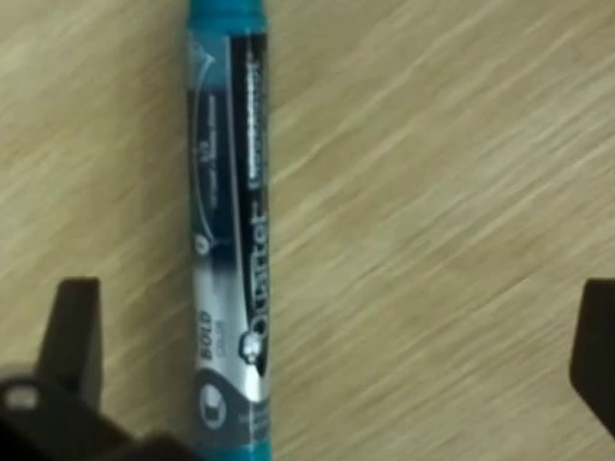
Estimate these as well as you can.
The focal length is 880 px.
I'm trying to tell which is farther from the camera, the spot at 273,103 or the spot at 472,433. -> spot at 472,433
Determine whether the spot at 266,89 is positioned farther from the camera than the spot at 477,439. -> no
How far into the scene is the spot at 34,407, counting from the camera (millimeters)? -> 110
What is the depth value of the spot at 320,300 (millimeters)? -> 191
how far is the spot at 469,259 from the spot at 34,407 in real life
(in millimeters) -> 110
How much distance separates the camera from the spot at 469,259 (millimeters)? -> 195
